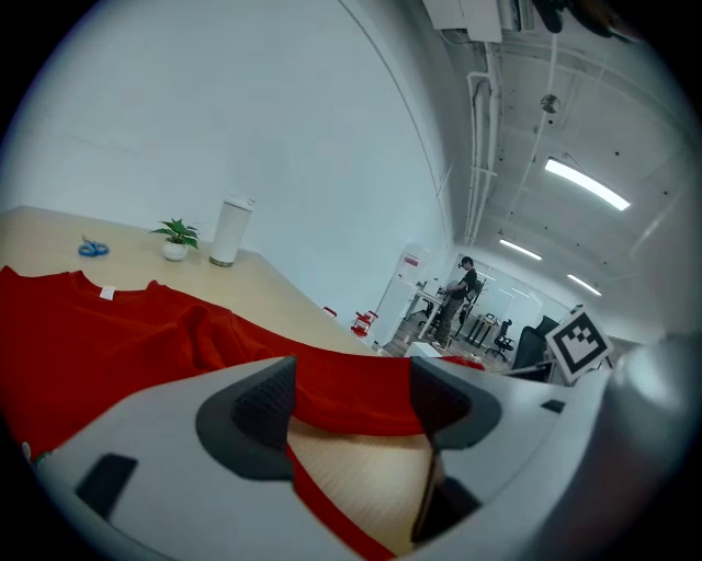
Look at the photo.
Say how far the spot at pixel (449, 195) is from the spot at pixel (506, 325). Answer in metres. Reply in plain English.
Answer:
Straight line: 4.05 meters.
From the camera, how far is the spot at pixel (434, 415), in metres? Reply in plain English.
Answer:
0.06 meters, roughly.
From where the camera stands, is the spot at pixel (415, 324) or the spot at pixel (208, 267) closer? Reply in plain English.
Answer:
Closer: the spot at pixel (208, 267)
